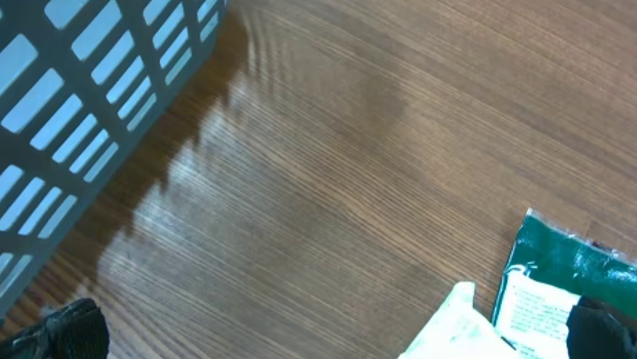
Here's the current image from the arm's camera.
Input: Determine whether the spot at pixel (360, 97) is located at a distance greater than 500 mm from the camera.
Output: No.
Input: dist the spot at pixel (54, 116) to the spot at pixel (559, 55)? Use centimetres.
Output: 36.5 cm.
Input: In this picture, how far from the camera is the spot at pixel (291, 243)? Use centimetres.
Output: 30.3 cm.
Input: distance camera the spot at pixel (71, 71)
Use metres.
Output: 0.178 m.
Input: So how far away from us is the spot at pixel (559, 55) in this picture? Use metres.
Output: 0.362 m.
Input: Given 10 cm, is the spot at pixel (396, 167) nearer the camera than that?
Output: No.
